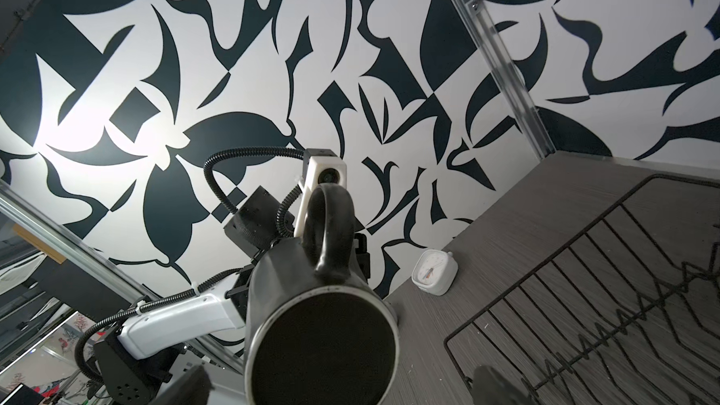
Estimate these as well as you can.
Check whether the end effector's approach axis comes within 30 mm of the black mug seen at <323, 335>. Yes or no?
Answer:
yes
